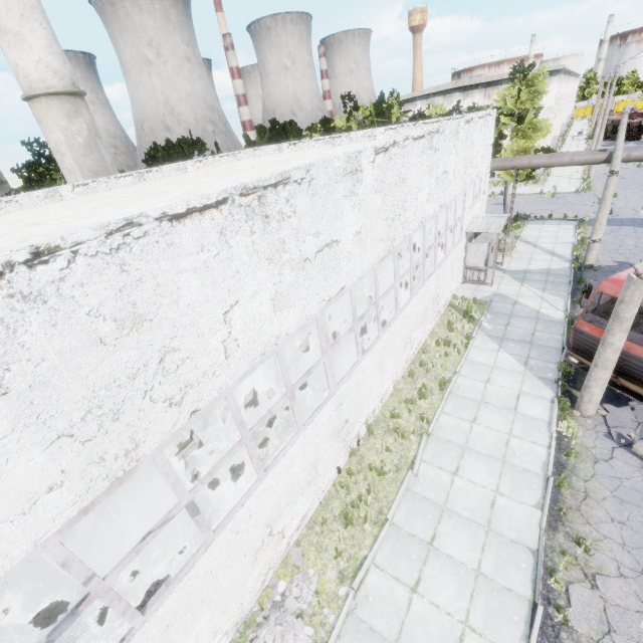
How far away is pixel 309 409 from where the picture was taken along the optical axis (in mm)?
11430

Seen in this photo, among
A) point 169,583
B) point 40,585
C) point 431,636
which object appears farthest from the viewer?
point 40,585

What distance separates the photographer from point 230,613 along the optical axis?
6.34 meters

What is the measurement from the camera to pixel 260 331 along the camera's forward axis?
5555 mm

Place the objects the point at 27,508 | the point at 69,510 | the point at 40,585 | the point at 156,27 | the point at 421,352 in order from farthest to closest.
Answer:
the point at 156,27 > the point at 421,352 > the point at 40,585 > the point at 69,510 > the point at 27,508

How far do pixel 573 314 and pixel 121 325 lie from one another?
660 inches

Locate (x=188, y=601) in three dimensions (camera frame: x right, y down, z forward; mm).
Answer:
(-2213, 4651, 5344)

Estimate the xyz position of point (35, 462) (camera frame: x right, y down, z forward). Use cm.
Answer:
(-289, 143, 325)

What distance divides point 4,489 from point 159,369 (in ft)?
5.72

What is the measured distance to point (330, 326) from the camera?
16016 millimetres

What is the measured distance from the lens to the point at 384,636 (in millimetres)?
6215

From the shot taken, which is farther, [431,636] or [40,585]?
[40,585]

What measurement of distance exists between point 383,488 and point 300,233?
704 centimetres

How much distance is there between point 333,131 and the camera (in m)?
25.8

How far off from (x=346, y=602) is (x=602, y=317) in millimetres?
10748

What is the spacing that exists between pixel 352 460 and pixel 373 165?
26.5 feet

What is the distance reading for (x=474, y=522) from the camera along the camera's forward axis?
25.1 ft

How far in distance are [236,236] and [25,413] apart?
3153 mm

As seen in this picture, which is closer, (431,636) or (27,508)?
(27,508)

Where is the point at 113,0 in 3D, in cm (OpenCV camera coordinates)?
(-4888, -7526, 7538)

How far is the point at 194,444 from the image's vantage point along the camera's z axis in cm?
1086

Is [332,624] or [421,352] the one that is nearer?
[332,624]

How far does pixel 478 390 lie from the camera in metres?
11.1
